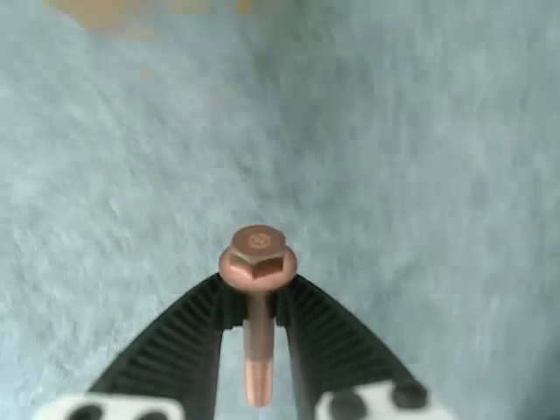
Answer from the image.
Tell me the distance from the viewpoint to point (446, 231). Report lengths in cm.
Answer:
23 cm
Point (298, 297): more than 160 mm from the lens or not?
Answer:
no
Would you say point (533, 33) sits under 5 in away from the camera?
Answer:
no
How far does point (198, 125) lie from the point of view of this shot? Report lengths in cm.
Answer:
23 cm
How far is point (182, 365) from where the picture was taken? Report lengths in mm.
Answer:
88 mm
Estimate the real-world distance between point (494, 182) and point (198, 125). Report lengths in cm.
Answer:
18 cm
